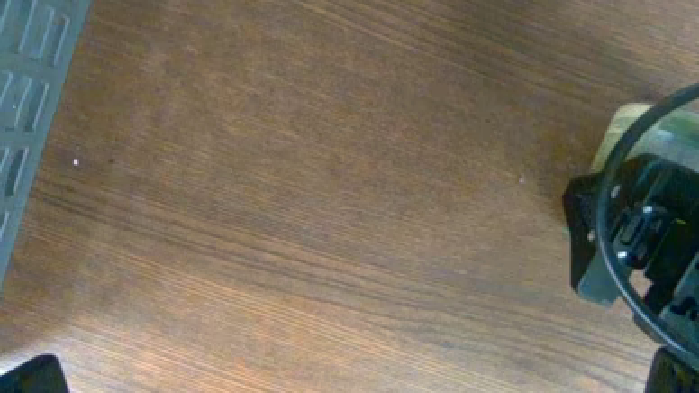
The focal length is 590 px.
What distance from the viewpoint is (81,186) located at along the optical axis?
36.3 cm

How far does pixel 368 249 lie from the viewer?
0.368 meters

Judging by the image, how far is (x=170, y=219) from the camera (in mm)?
365

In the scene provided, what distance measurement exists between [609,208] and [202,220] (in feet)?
0.765

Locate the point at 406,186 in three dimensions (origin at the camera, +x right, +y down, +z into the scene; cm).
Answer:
(3.6, -0.6, 36.6)

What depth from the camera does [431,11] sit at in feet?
1.188

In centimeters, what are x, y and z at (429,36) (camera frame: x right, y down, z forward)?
(5.0, -10.0, 36.3)

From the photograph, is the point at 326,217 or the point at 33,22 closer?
the point at 33,22

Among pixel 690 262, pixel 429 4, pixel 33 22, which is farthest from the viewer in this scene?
pixel 429 4

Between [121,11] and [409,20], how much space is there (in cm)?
17.8

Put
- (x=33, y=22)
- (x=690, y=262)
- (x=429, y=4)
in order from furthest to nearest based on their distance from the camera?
(x=429, y=4) → (x=33, y=22) → (x=690, y=262)

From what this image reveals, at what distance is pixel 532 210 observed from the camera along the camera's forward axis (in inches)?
14.50

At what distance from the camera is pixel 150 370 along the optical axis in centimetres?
36.9

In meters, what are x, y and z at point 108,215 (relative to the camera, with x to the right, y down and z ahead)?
(-0.148, 0.011, 0.364)

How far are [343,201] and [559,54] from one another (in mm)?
165

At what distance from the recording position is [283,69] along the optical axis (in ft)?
1.188

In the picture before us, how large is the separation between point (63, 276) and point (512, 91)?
30.2 cm

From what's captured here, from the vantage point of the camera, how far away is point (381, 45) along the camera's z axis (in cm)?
36.3

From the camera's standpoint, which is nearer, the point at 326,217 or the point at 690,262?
the point at 690,262

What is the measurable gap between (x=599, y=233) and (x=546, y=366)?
0.154 meters

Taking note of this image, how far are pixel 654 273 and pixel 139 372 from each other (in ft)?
0.976

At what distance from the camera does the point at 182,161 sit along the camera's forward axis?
0.363 metres

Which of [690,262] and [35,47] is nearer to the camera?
[690,262]
